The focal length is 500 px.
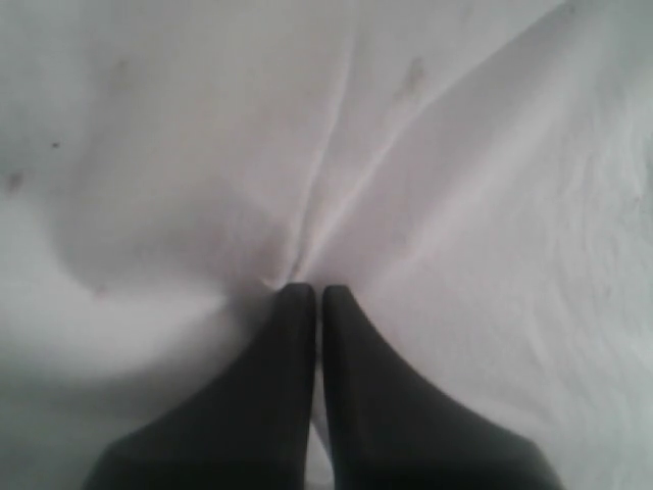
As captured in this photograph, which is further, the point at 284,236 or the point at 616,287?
the point at 616,287

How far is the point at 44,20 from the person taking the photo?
0.106m

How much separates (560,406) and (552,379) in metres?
0.010

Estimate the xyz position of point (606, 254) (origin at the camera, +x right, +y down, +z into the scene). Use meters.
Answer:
(0.088, 0.010, 0.158)

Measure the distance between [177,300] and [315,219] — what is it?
0.039 meters

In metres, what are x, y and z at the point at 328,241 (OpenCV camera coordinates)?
(0.001, 0.005, 0.130)

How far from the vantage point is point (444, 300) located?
5.60 inches

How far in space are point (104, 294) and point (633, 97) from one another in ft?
0.510

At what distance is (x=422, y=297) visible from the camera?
0.460ft

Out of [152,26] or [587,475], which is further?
[587,475]

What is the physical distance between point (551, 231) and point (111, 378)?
125 millimetres

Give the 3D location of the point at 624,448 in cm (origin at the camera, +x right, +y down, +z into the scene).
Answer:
(10.0, 7.5, 16.8)

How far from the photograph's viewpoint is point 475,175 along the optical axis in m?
0.141

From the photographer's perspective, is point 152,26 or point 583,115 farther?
point 583,115

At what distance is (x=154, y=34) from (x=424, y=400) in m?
0.094

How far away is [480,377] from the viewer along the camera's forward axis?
0.487ft

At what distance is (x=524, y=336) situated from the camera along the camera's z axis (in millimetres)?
151

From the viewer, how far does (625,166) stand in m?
0.153

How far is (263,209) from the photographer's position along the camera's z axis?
0.123 meters

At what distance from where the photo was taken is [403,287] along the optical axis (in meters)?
0.138

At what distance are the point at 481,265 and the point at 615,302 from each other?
5.2cm
